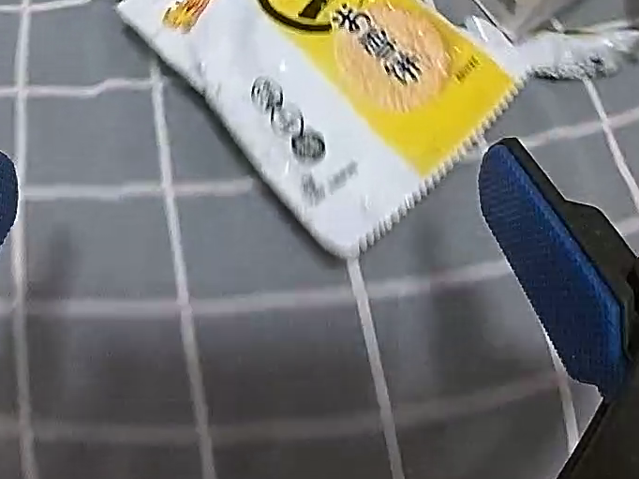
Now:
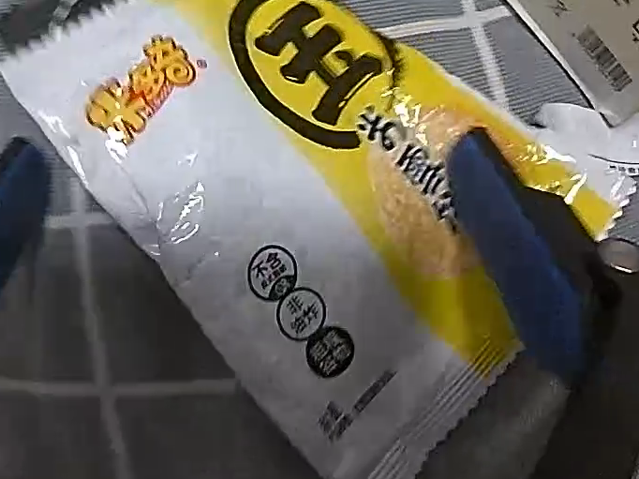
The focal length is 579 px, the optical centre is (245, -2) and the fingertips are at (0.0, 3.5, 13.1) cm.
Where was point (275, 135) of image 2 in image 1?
[273, 29]
